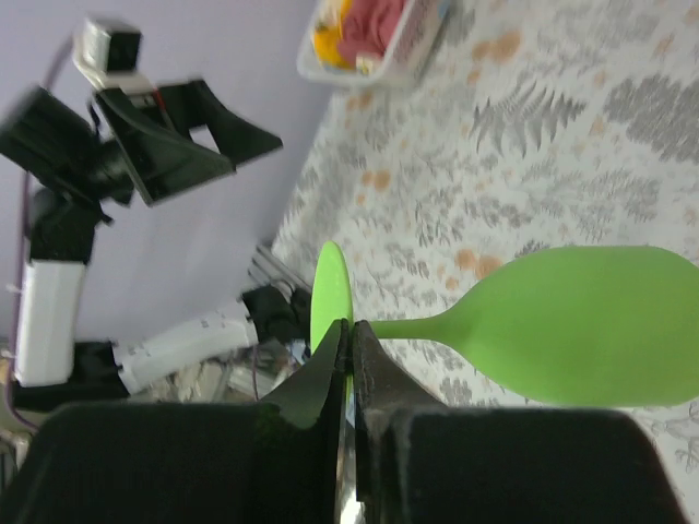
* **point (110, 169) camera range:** 0.417 m.
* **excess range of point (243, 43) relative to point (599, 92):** 0.305 m.
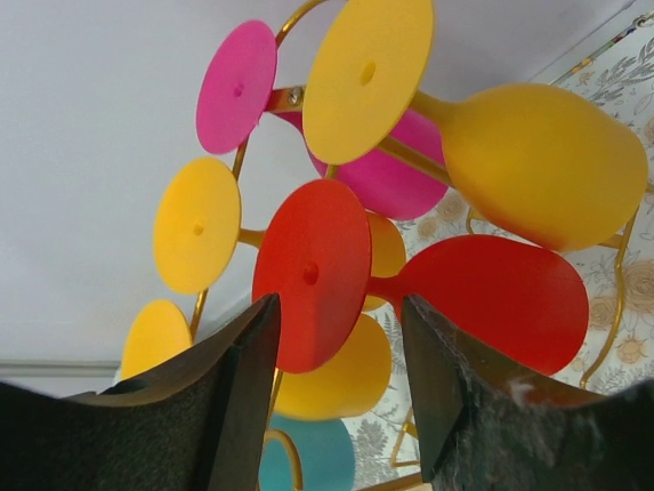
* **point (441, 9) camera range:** 0.413 m.
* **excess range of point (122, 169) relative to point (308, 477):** 0.203 m.
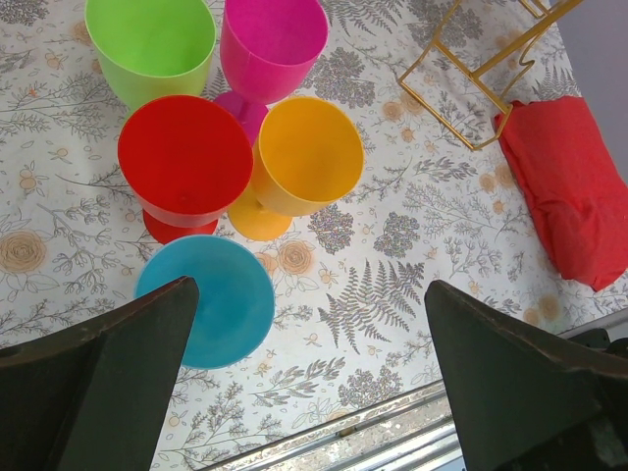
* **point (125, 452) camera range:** 0.097 m.
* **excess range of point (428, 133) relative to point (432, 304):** 0.392 m.
